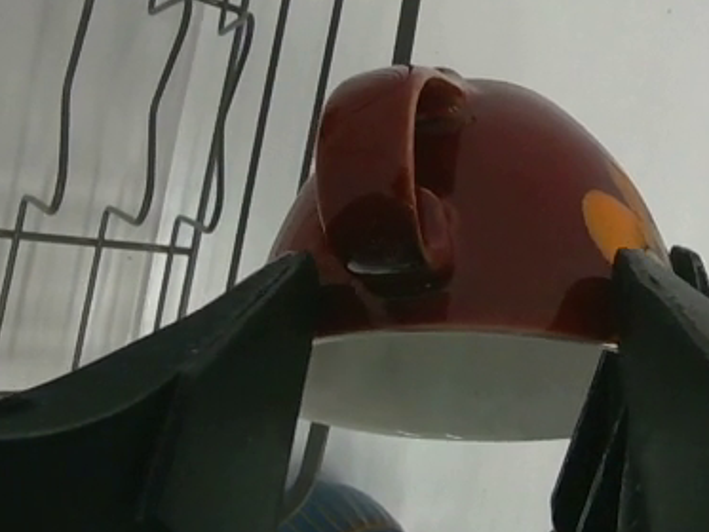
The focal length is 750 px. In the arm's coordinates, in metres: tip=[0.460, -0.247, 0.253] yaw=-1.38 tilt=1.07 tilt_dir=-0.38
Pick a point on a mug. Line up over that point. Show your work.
Mug: pixel (466, 219)
Spot straight below the gripper: (461, 269)
Offset right in the image ≈ 0.003 m
Offset up in the image ≈ 0.010 m
Image right, in the arm's axes = (cos(yaw), sin(yaw)) = (cos(-1.38), sin(-1.38)) = (0.190, -0.982)
Image up, in the arm's axes = (-sin(yaw), cos(yaw)) = (0.982, 0.190)
Move = offset right · image right + offset up · image up = 0.003 · (0.190, -0.982) + 0.010 · (0.982, 0.190) = (0.010, -0.001) m
Target = tip + move = (0.460, -0.247) + (0.010, -0.001) = (0.470, -0.248) m
Distance to move = √(0.010² + (-0.001)²) = 0.010 m
Lined up before the move (within 0.02 m)? 0.010 < 0.02, so yes
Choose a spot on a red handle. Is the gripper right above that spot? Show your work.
Red handle: pixel (384, 225)
Spot straight below the gripper: (461, 269)
Offset right in the image ≈ -0.021 m
Offset up in the image ≈ 0.010 m
Image right, in the arm's axes = (cos(yaw), sin(yaw)) = (cos(-1.38), sin(-1.38)) = (0.190, -0.982)
Image up, in the arm's axes = (-sin(yaw), cos(yaw)) = (0.982, 0.190)
Move = offset right · image right + offset up · image up = -0.021 · (0.190, -0.982) + 0.010 · (0.982, 0.190) = (0.006, 0.023) m
Target = tip + move = (0.460, -0.247) + (0.006, 0.023) = (0.466, -0.224) m
Distance to move = √(0.006² + 0.023²) = 0.024 m
Lined up (within 0.02 m)? 0.024 ≥ 0.02, so no
